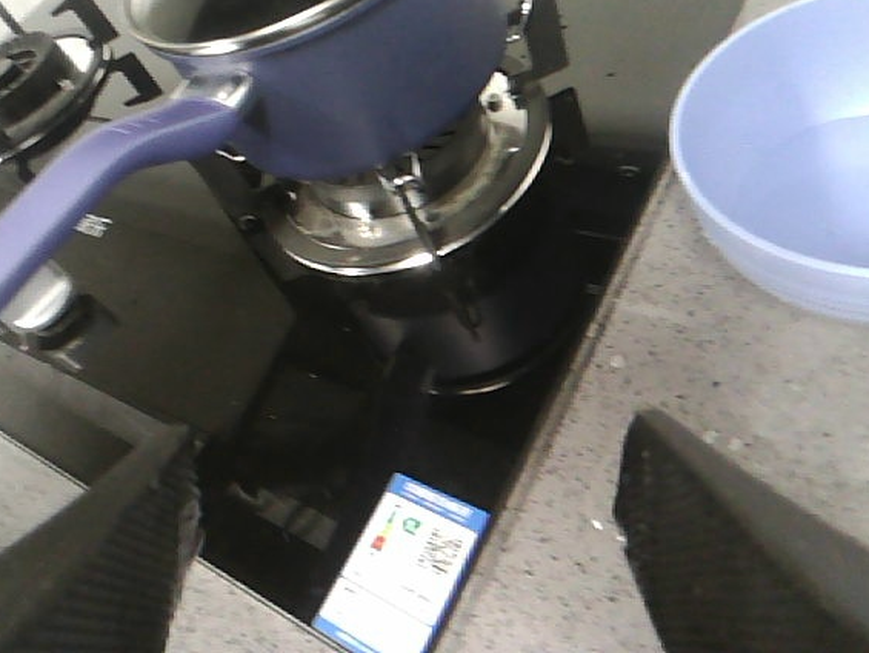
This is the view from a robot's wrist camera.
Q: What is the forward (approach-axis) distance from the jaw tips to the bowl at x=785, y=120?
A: 23.8 cm
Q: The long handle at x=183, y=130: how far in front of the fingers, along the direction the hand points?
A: 19.4 cm
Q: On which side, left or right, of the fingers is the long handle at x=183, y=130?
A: Left
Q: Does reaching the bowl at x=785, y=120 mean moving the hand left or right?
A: Right
